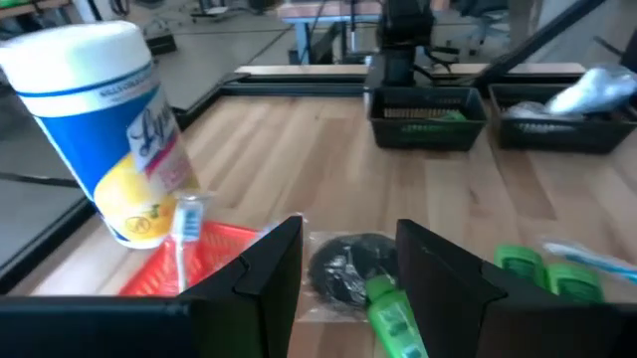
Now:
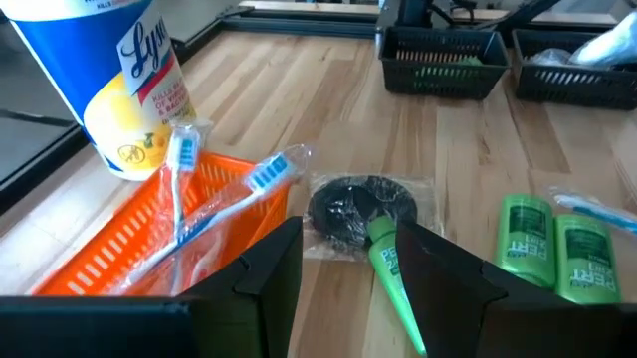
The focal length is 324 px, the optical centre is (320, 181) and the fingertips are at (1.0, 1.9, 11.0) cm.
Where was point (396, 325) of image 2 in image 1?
out of view
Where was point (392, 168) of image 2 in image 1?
[387, 224]
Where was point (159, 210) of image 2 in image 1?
[165, 281]
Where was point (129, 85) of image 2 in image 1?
[137, 163]
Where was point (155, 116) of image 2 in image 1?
[161, 189]
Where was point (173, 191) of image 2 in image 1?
[178, 262]
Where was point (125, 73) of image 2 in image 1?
[134, 153]
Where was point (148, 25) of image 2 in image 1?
[155, 110]
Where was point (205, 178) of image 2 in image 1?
[209, 246]
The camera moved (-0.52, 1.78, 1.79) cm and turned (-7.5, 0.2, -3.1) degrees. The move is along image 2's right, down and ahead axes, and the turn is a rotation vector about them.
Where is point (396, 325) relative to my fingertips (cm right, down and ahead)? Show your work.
Match in image 1: out of view, so can't triangulate
Depth ≈ 22.6 cm
Right of the camera ≈ 5.3 cm
Down from the camera ≈ 10.2 cm
Offset = (right, down, depth) - fingertips = (5.3, 10.2, 22.6) - (1.0, 1.9, 11.0) = (4.3, 8.3, 11.6) cm
Would closing now pinch that exact spot? no
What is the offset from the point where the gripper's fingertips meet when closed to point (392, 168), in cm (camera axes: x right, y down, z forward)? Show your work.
Match in image 1: (387, 224)
Lens distortion: small
With the camera's turn undone = (387, 224) rotated by (7.5, -0.2, 3.1) degrees = (384, 185)
Shift in y = 185 - 168 = 17 px
Pixels from centre = 185 - 181 = 4 px
Depth = (focal length × move down - pixels from centre × move ahead) / shift = (324 × 1.78 - 4 × 1.79) / 17 = (576.72 - 7.16) / 17 = 569.56 / 17 = 33.5 cm
Right of the camera = (x - centre x) × depth / focal length = (392 - 320) × 33.5 / 324 = 7.4 cm
Down from the camera = (y - centre y) × depth / focal length = (168 - 181) × 33.5 / 324 = -1.3 cm
Offset = (right, down, depth) - fingertips = (7.4, -1.3, 33.5) - (1.0, 1.9, 11.0) = (6.4, -3.2, 22.5) cm
Would closing now pinch that exact spot? no
